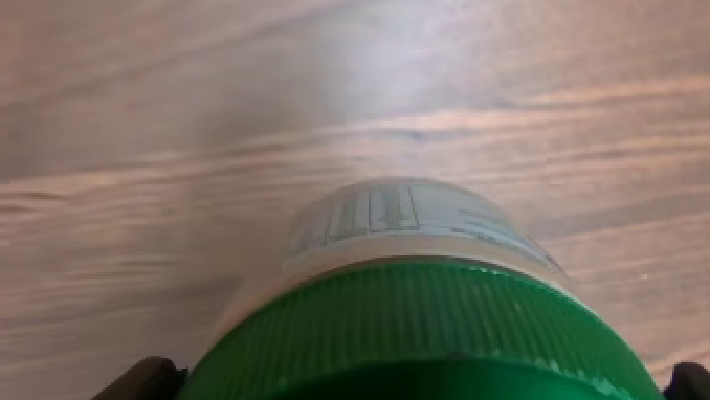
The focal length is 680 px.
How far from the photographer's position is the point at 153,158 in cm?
37.9

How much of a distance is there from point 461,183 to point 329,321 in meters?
0.323

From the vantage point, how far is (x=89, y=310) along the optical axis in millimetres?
385

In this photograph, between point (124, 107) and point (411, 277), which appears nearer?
point (411, 277)

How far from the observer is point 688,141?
0.392 meters

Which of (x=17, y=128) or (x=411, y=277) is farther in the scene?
(x=17, y=128)

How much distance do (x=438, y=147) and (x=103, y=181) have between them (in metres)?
0.184

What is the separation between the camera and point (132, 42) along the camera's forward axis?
1.224 feet

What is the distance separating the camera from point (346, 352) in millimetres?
66

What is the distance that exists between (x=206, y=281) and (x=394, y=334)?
13.04 inches

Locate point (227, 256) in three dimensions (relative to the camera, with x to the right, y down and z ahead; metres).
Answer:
(-0.069, 0.031, 0.386)

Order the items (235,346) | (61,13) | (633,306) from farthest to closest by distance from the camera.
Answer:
(633,306) > (61,13) > (235,346)

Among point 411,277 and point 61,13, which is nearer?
point 411,277

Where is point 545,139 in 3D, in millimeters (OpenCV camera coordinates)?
(111, -35, 388)

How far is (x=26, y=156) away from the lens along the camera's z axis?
376mm

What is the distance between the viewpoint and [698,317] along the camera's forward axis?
40.3cm

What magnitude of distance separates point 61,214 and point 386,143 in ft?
0.587

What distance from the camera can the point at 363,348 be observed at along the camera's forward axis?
66 millimetres

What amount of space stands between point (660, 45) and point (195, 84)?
0.885ft

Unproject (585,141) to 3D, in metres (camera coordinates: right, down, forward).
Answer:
(0.136, -0.035, 0.390)

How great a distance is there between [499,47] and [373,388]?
34.5cm

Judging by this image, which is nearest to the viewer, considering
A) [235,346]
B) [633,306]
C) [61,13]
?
[235,346]

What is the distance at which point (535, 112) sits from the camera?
0.386m
